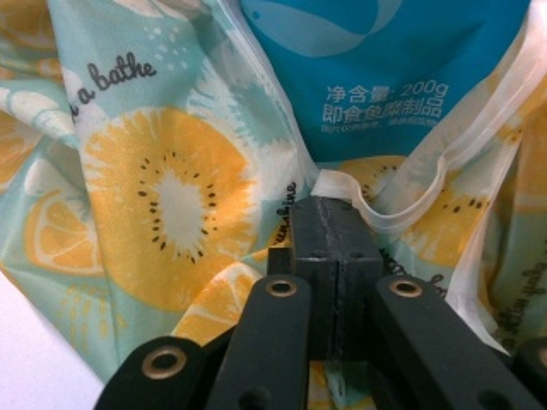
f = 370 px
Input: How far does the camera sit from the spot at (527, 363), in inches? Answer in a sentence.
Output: Along the camera's viewing axis, the spot at (527, 363) is 2.1in out.
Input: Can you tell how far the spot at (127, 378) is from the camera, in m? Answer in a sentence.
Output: The z-distance from the camera to the spot at (127, 378) is 0.053m.
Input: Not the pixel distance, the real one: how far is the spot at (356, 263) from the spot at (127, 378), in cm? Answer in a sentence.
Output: The distance from the spot at (356, 263) to the spot at (127, 378) is 4.6cm.
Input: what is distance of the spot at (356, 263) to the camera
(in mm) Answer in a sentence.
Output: Looking through the camera, the spot at (356, 263) is about 77mm away.
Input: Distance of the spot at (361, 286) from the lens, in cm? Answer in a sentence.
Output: From the viewpoint of this photo, the spot at (361, 286) is 7.7cm away.
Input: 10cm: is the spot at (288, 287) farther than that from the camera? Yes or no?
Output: No.
